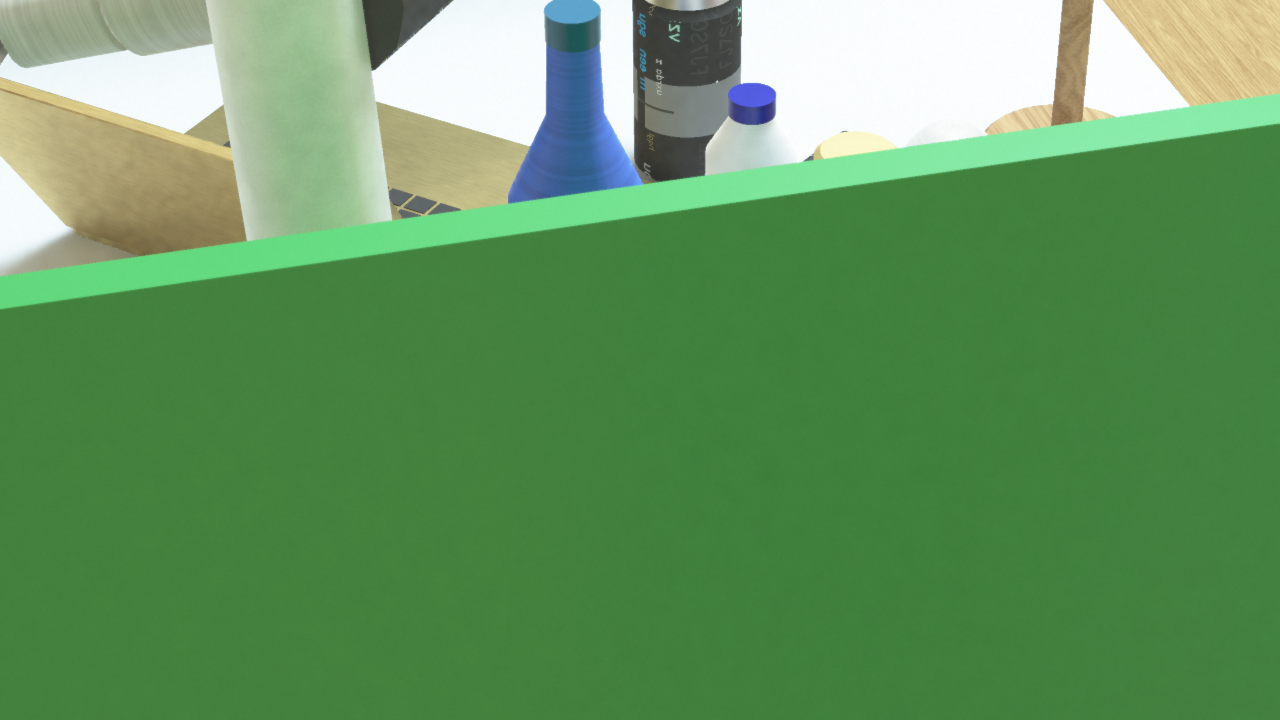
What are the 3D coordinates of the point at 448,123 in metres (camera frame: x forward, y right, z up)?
(1.926, -0.133, 0.164)

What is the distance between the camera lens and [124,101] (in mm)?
1978

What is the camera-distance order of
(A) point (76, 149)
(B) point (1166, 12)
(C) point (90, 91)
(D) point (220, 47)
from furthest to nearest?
1. (B) point (1166, 12)
2. (C) point (90, 91)
3. (A) point (76, 149)
4. (D) point (220, 47)

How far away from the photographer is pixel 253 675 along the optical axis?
3.438ft

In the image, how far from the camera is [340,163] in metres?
1.304

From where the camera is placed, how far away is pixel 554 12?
145.3cm

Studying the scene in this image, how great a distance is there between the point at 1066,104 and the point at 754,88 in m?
0.259

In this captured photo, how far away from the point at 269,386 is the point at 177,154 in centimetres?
64.3

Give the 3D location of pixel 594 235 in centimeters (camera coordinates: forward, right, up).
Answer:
(97.3, -1.6, 4.4)

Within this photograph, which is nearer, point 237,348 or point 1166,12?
point 237,348

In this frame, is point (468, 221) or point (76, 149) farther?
point (76, 149)

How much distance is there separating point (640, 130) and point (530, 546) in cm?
85.2

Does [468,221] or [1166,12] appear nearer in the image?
[468,221]

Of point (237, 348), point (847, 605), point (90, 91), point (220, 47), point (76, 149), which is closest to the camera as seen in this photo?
point (237, 348)

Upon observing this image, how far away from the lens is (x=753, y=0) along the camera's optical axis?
2.092m

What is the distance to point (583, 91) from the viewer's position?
4.816 feet

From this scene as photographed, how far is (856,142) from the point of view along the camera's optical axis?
1666 mm

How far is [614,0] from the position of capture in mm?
2094

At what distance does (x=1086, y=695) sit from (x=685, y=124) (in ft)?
2.473

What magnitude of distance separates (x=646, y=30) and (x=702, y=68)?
4.4 centimetres

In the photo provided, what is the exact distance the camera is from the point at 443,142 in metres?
1.905

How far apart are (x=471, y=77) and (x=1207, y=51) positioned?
2090 mm

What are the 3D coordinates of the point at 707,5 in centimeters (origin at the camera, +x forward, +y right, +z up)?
(179.7, 4.4, 22.9)
